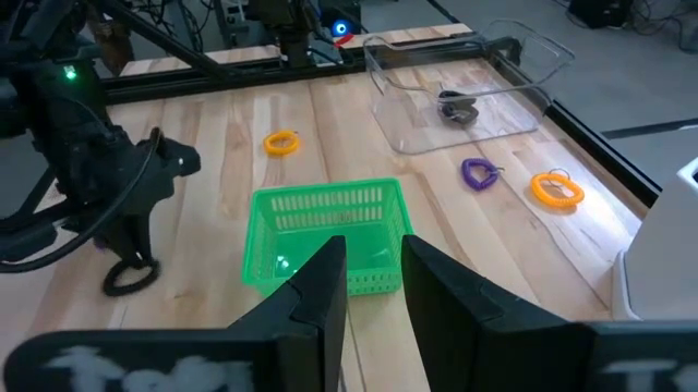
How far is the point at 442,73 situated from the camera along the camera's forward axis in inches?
26.02

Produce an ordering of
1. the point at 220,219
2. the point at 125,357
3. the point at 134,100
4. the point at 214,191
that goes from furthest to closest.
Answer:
the point at 134,100 > the point at 214,191 > the point at 220,219 > the point at 125,357

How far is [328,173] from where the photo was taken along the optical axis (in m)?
0.47

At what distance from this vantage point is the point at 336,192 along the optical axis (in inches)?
14.72

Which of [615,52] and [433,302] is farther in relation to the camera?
[615,52]

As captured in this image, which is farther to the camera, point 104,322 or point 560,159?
point 560,159

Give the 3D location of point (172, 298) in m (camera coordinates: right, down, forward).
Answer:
(-0.171, 0.104, 0.346)

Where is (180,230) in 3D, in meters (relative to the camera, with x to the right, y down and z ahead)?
(-0.193, 0.043, 0.409)

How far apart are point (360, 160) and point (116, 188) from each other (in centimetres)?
28.8

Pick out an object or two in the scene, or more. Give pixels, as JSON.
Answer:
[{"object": "green tray", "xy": [326, 235]}]

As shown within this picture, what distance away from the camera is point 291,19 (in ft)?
1.92

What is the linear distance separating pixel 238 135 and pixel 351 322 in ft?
1.14

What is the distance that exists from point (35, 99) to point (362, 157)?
1.126 feet

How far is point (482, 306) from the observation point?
0.07m

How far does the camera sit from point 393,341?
30.8cm

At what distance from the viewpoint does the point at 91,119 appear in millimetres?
291

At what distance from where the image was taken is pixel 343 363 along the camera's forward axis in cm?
29.6

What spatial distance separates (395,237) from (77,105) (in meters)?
0.30
